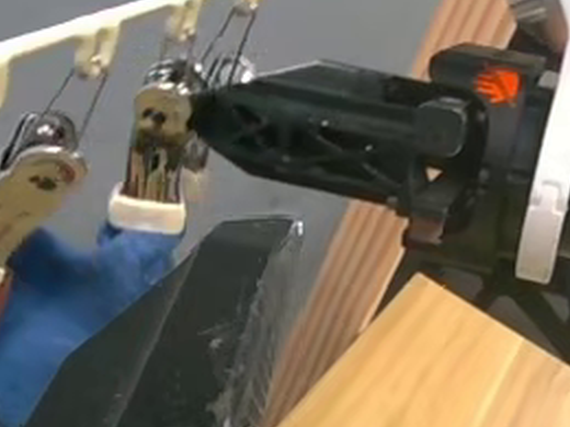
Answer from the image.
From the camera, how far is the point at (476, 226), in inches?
8.6 in
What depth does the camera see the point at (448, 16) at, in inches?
20.8 in
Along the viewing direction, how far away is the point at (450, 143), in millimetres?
204 mm
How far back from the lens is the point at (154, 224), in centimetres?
23.2 cm
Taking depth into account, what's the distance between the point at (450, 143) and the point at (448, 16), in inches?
13.7 in
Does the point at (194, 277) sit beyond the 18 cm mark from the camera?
no
